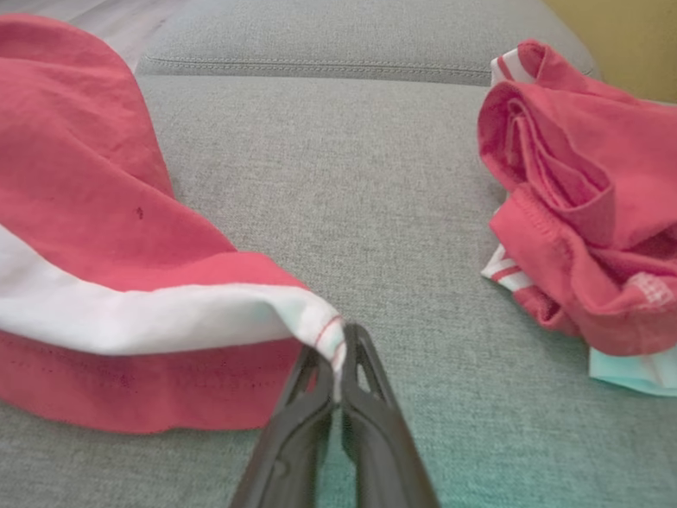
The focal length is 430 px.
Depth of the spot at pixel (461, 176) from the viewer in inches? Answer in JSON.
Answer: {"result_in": 8.1}
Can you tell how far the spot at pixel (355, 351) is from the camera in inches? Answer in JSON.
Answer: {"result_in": 3.5}
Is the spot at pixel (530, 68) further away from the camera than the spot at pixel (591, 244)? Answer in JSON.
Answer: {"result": true}
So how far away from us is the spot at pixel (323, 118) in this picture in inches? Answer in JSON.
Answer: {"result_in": 10.0}
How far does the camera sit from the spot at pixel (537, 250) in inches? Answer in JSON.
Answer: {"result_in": 5.3}
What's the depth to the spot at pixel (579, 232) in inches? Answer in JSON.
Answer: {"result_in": 5.3}
